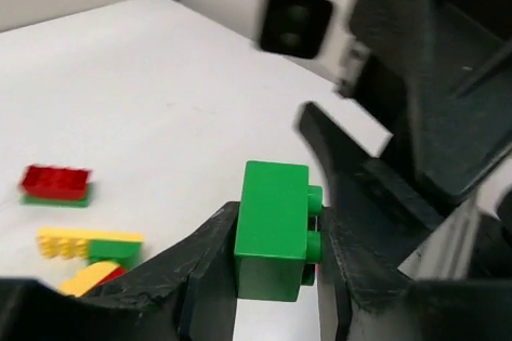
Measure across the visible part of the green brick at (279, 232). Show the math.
True span ~ 2.2 cm
Endpoints: (237, 228), (318, 236)
Apparent span = sqrt((318 - 237)**2 + (236 - 228)**2) = 81 px
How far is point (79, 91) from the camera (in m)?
0.614
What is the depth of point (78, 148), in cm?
53.1
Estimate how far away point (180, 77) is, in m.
0.708
